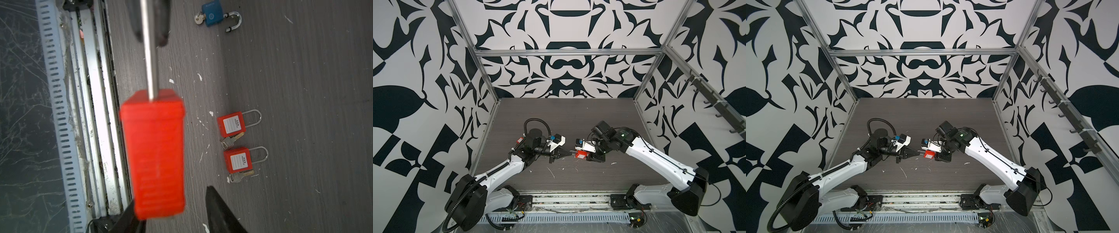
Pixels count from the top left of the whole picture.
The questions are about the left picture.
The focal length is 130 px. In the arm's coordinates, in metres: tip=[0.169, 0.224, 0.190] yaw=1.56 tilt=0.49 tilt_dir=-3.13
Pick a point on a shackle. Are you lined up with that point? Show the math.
Shackle: at (150, 60)
Going straight down, the gripper lands at: (178, 144)
Error right in the image ≈ -0.009 m
Error up in the image ≈ 0.068 m
Image right, in the arm's axes = (cos(yaw), sin(yaw)) = (cos(1.56), sin(1.56)) = (0.011, 1.000)
Image up, in the arm's axes = (-sin(yaw), cos(yaw)) = (-1.000, 0.011)
Move = error right × image right + error up × image up = -0.009 × (0.011, 1.000) + 0.068 × (-1.000, 0.011) = (-0.068, -0.008) m
Target = tip + move = (0.169, 0.224) + (-0.068, -0.008) = (0.101, 0.216) m
Distance to move = √((-0.068)² + (-0.008)²) = 0.068 m
Lined up (within 0.02 m)? 0.068 ≥ 0.02, so no
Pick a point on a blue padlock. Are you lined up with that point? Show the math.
Blue padlock: at (213, 13)
Going straight down, the gripper lands at: (178, 144)
Error right in the image ≈ 0.070 m
Error up in the image ≈ 0.248 m
Image right, in the arm's axes = (cos(yaw), sin(yaw)) = (cos(1.56), sin(1.56)) = (0.011, 1.000)
Image up, in the arm's axes = (-sin(yaw), cos(yaw)) = (-1.000, 0.011)
Move = error right × image right + error up × image up = 0.070 × (0.011, 1.000) + 0.248 × (-1.000, 0.011) = (-0.247, 0.073) m
Target = tip + move = (0.169, 0.224) + (-0.247, 0.073) = (-0.078, 0.297) m
Distance to move = √((-0.247)² + 0.073²) = 0.258 m
Lined up (within 0.02 m)? 0.258 ≥ 0.02, so no
